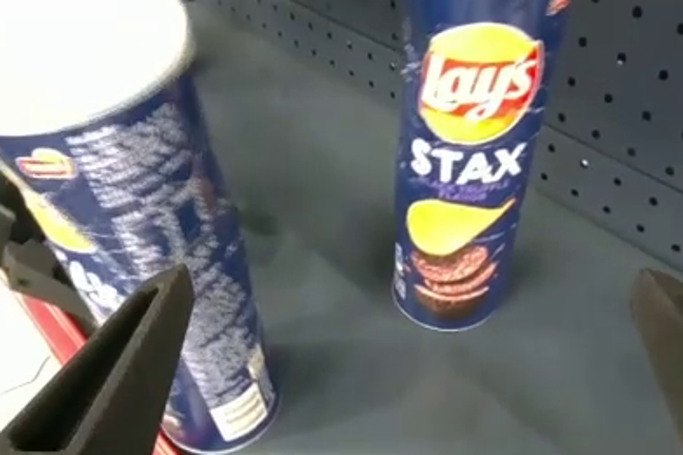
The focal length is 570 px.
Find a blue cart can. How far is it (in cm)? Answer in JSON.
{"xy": [481, 35], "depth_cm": 18.1}
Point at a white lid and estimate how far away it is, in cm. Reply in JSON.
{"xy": [32, 60], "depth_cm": 13.3}
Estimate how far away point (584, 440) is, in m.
0.286
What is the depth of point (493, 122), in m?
0.215
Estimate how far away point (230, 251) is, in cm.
19.2
